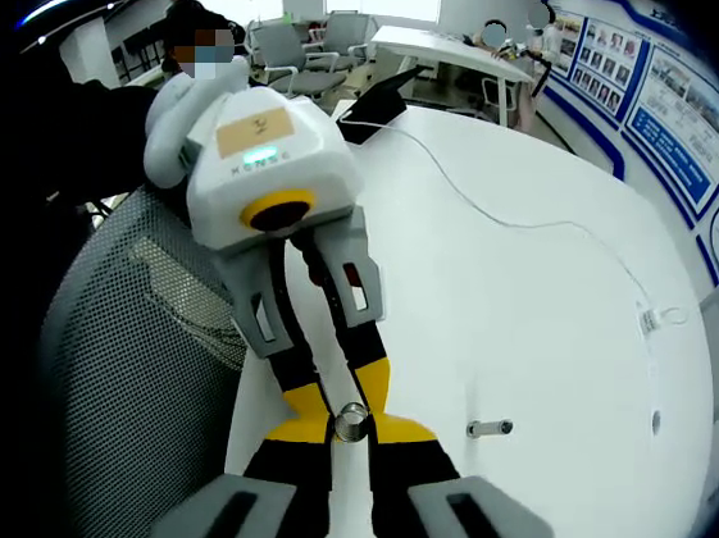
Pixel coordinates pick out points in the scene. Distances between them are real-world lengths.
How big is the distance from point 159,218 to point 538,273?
0.42 meters

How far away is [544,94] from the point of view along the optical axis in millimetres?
2509

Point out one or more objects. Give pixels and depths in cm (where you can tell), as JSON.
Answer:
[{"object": "grey mesh chair", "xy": [142, 342]}, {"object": "spring", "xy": [350, 422], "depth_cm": 11.2}]

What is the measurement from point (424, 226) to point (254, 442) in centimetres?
30.2

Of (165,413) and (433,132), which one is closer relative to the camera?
(165,413)

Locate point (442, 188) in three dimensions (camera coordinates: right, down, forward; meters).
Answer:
(0.122, -0.119, 0.375)

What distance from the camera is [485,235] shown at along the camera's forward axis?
12.91 inches

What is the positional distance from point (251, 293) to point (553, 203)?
1.634ft

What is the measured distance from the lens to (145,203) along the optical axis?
0.16m

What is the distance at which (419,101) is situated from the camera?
2270 millimetres

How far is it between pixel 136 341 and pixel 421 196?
36.8cm

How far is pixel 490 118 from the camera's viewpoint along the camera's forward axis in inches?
72.10

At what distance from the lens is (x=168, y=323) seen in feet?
0.62

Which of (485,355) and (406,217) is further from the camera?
(406,217)

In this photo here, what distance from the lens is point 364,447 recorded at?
0.19 metres

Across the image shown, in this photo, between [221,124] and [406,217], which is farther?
[406,217]

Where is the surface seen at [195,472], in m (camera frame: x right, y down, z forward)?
(-0.162, 0.197, 0.173)

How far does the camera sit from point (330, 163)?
84 millimetres
